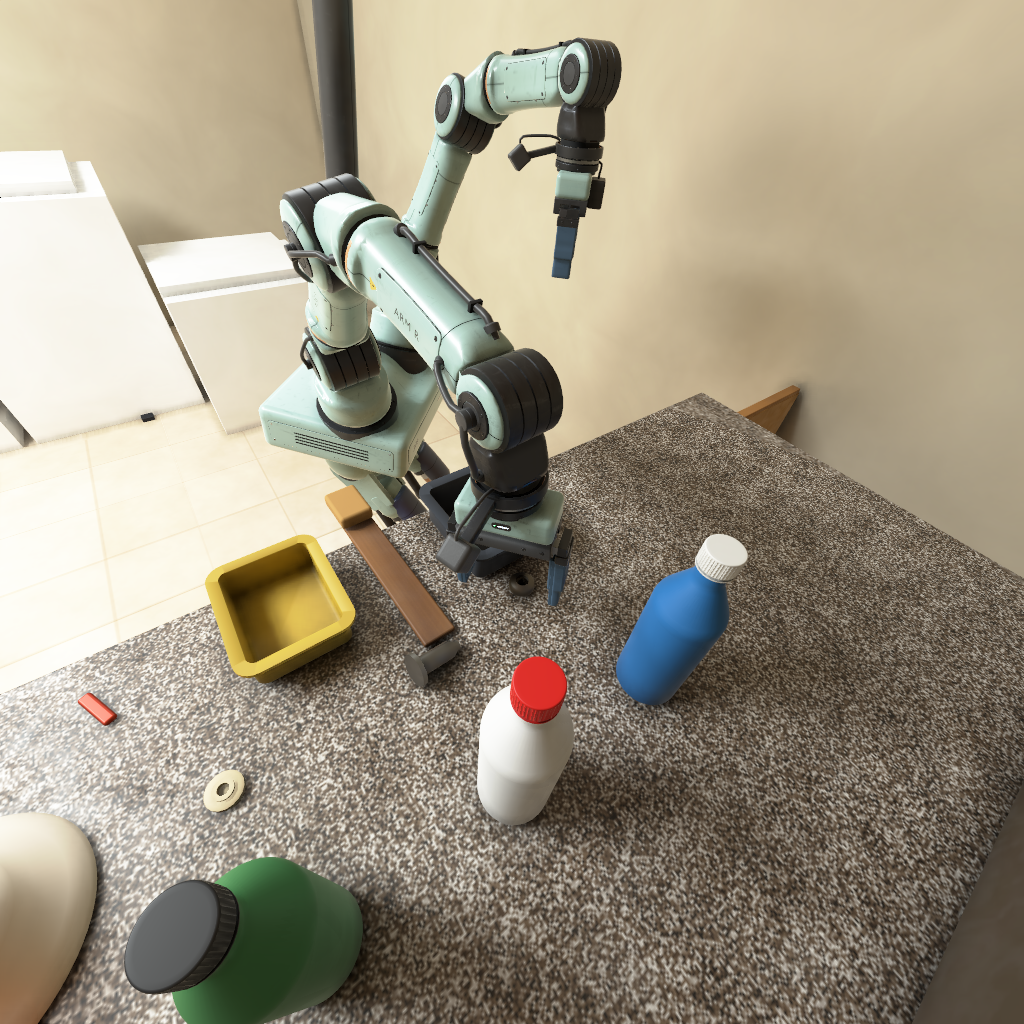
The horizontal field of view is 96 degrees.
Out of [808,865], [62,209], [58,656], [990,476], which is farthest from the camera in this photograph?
[62,209]

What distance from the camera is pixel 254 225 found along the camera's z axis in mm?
2829

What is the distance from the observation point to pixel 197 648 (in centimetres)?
48.6

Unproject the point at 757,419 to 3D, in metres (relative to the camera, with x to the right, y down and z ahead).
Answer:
(0.564, -0.213, 1.042)

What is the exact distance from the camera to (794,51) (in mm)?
881

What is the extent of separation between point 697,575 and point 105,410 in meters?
2.75

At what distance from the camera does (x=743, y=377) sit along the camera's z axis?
3.979 feet

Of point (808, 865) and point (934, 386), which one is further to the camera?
point (934, 386)

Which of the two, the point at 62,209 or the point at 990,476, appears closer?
the point at 990,476

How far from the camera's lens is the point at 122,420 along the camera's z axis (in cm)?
218.1

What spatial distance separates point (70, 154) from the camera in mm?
2234

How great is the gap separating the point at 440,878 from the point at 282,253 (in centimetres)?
247.6

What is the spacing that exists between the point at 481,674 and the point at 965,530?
109.9 cm

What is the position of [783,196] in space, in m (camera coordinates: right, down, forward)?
(0.590, -0.686, 0.986)

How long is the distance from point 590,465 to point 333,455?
1.745ft

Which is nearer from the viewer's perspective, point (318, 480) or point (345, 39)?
point (345, 39)

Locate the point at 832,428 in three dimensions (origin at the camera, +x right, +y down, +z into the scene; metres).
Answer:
(0.767, -0.200, 1.085)

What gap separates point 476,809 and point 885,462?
113.7 centimetres

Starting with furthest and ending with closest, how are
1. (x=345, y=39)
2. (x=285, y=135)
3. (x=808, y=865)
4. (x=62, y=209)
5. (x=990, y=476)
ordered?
(x=285, y=135)
(x=62, y=209)
(x=990, y=476)
(x=345, y=39)
(x=808, y=865)

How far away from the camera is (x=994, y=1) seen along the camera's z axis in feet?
2.23

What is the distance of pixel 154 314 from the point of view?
2.01 meters

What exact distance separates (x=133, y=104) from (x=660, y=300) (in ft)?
9.40

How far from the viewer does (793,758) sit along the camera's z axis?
449 millimetres
